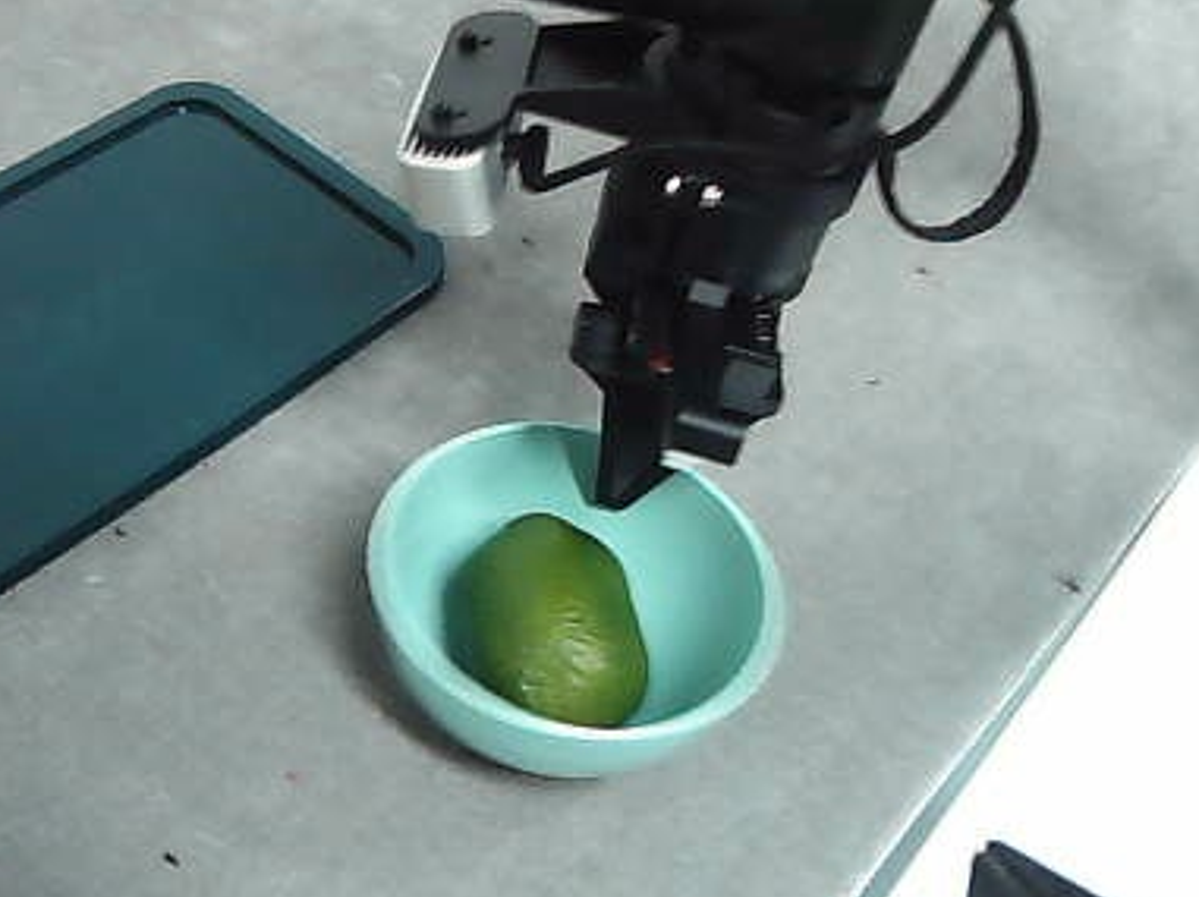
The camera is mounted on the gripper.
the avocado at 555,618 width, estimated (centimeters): 5
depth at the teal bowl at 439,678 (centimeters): 41
